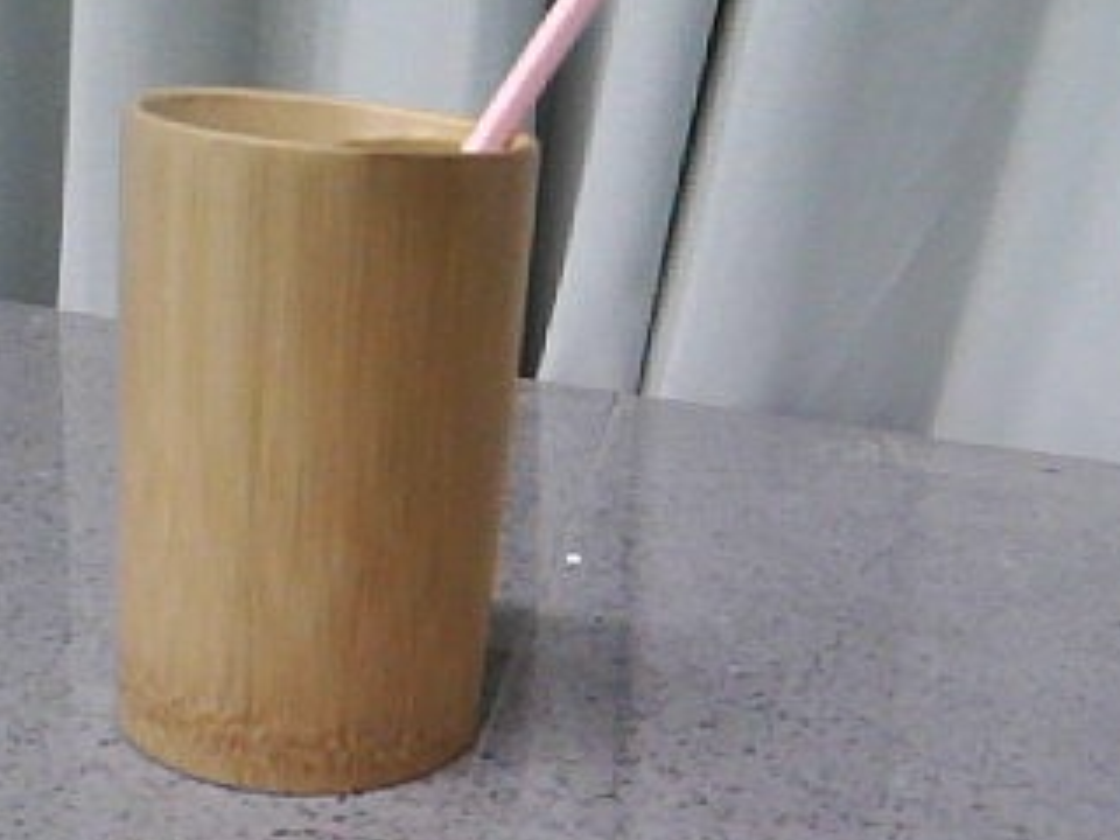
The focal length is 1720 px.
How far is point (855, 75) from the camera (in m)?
0.645
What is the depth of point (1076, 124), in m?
0.661
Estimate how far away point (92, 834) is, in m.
0.324
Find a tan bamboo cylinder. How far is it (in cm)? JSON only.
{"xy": [320, 257], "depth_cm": 30.4}
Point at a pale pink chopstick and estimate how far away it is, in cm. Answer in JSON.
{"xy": [544, 47], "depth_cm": 34.8}
